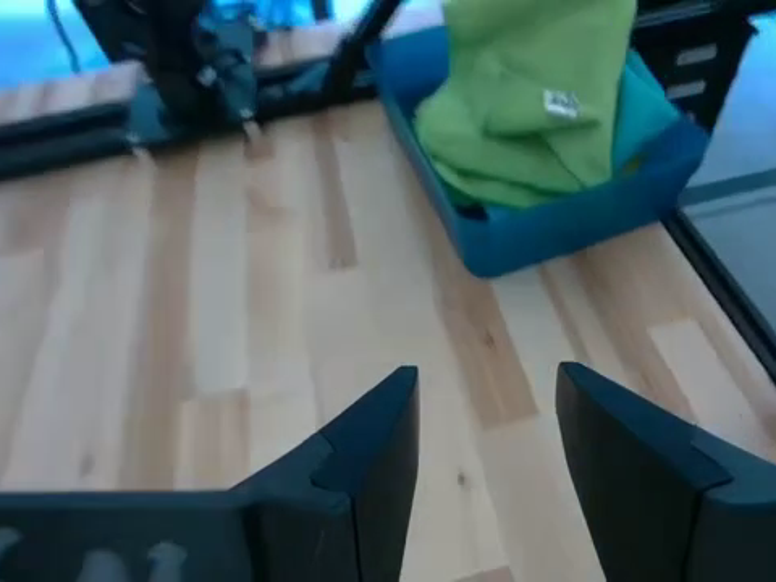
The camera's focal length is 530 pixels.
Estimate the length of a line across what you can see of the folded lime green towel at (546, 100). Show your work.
Real size: about 13.9 cm
Edges: (442, 85), (617, 111)
Size in the image = sqrt((617 - 442)^2 + (111 - 85)^2) = 177 px
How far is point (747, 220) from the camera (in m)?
1.42
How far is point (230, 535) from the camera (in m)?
0.04
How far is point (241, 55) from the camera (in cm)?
50.5
